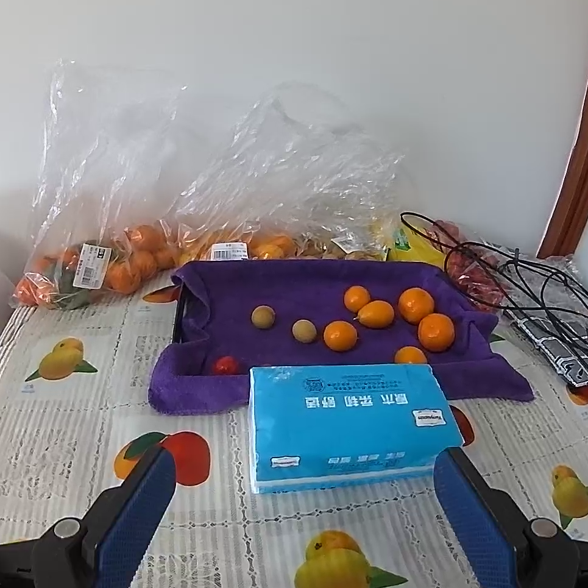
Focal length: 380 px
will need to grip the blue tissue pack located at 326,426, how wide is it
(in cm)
Close to 9.3 centimeters.
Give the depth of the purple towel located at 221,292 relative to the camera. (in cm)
Its depth is about 45.5 centimeters.
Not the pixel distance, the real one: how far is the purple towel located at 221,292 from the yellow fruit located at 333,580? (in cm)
That's roughly 35.0 centimeters.
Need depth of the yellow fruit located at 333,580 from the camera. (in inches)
It's roughly 8.8 inches from the lens.
